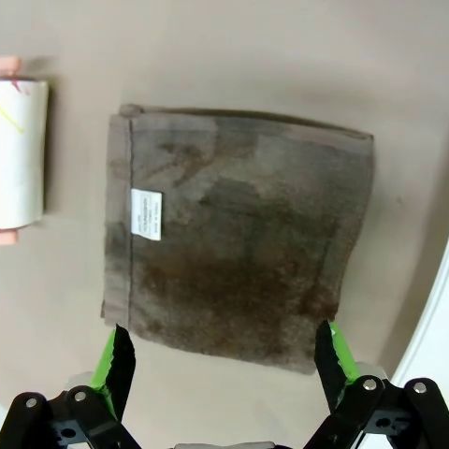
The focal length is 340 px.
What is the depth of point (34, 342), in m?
0.316
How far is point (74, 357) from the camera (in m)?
0.300
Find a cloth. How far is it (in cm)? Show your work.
Location: (234, 266)
Edge pixels: (105, 208), (350, 255)
Span in the image = √((350 - 105)² + (255 - 208)²) = 249 px
Physical span ≈ 16.0 cm
Depth = focal length · physical span / span in the image = 340 · 16.0 / 249 = 21.8 cm
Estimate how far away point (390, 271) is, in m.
0.193
